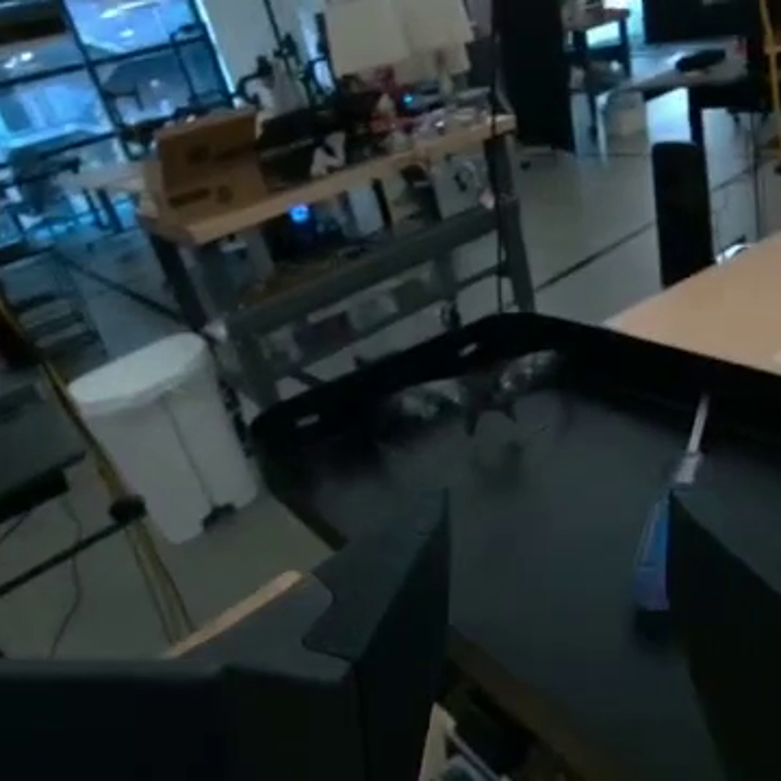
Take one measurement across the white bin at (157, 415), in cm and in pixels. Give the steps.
Physical size ≈ 58.0 cm
Edges: (131, 355), (214, 507)
Size in the image = sqrt((214 - 131)^2 + (507 - 355)^2) = 173 px
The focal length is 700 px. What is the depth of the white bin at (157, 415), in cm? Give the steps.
Depth = focal length * physical size / size in the image = 700 * 58.0 / 173 = 234.7 cm
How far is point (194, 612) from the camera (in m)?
2.04
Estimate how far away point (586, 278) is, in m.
3.35
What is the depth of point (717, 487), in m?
0.35
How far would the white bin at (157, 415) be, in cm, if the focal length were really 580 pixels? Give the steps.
Depth = focal length * physical size / size in the image = 580 * 58.0 / 173 = 194.5 cm
